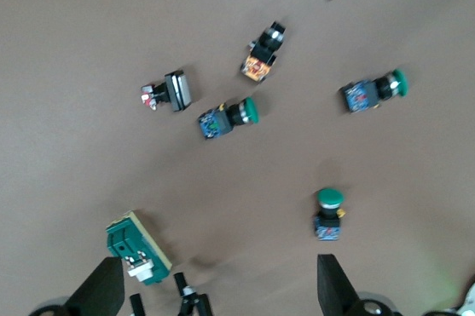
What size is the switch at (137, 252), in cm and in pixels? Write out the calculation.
Real size: about 12.0 cm
Endpoints: (114, 222), (159, 281)
Size in pixels = sqrt((159 - 114)^2 + (281 - 222)^2) = 74 px
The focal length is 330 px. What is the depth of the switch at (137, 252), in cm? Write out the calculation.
Depth = focal length * real size / size in pixels = 330 * 12.0 / 74 = 53.5 cm
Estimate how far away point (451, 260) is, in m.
0.551
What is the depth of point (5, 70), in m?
0.451
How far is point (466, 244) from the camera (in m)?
0.540
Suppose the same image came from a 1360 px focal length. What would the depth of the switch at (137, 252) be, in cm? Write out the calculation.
Depth = focal length * real size / size in pixels = 1360 * 12.0 / 74 = 220.5 cm
